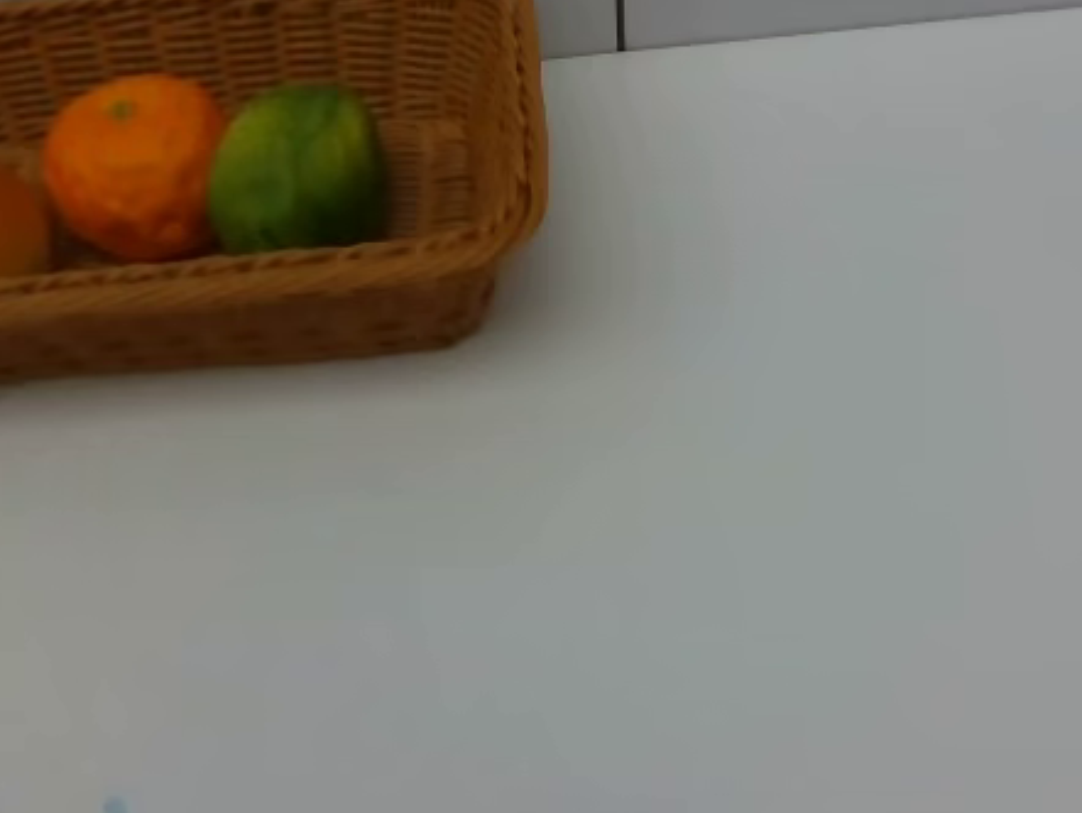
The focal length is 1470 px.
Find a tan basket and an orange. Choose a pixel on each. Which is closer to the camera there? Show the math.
Tan basket: pixel (432, 37), depth ≈ 61.8 cm
Orange: pixel (128, 153), depth ≈ 54.1 cm
Compare the depths: 54.1 < 61.8
Answer: orange
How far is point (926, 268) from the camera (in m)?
0.549
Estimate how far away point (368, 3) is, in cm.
61.3
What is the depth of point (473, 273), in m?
0.482
